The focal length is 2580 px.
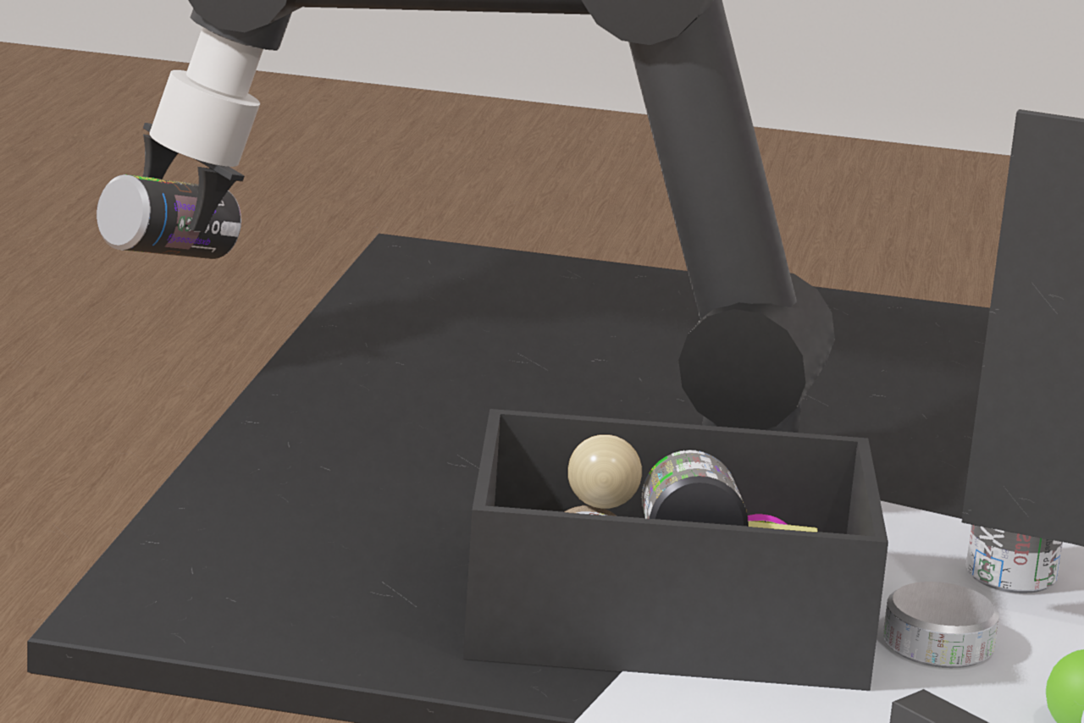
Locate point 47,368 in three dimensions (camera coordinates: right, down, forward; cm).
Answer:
(-88.1, 1.3, 458.7)

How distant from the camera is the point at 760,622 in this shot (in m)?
1.877

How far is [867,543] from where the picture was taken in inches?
72.88

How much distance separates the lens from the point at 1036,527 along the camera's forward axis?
6.459 ft

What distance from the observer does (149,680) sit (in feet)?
6.155

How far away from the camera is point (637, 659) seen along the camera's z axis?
1892 millimetres

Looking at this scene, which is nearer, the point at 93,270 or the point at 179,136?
the point at 179,136

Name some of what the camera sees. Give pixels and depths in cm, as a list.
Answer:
- can (164, 218): 225.6 cm

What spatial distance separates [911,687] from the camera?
6.243 ft

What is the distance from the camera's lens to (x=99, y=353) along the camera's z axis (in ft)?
15.338

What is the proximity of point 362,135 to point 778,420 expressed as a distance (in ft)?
13.523

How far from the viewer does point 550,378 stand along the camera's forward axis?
2.457 metres

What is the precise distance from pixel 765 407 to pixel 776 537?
287mm

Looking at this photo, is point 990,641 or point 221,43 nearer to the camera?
point 990,641

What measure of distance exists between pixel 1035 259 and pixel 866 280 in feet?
11.406

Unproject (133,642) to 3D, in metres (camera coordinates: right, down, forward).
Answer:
(-0.299, 0.206, 1.889)

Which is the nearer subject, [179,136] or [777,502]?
[777,502]

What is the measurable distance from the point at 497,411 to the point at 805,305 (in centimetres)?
29.6
